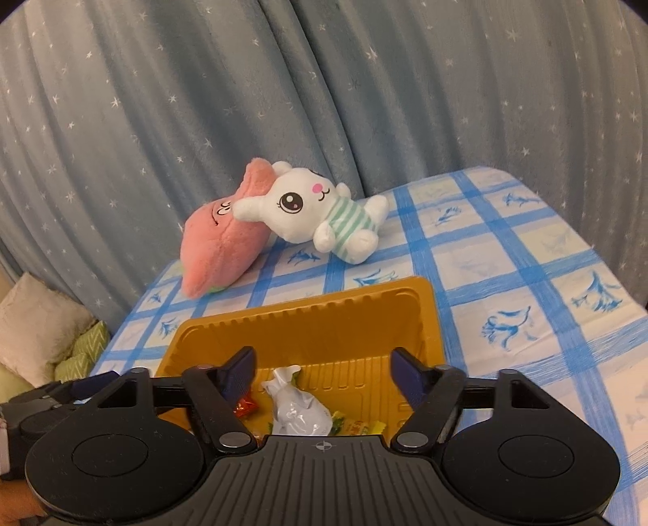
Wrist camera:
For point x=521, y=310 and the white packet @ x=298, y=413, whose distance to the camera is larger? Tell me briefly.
Probably point x=521, y=310.

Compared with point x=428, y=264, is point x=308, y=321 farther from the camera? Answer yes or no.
No.

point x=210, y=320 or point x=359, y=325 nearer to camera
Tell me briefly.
Looks like point x=359, y=325.

